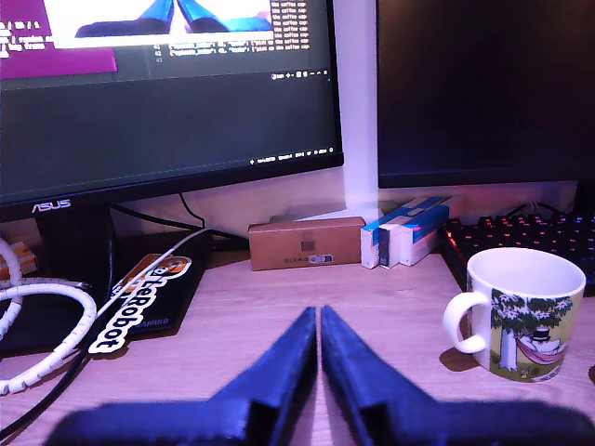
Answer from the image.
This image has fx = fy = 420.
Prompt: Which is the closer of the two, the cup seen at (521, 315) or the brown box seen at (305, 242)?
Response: The cup

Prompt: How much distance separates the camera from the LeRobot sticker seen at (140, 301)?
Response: Approximately 45.4 centimetres

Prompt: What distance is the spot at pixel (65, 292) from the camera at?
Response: Approximately 45.7 centimetres

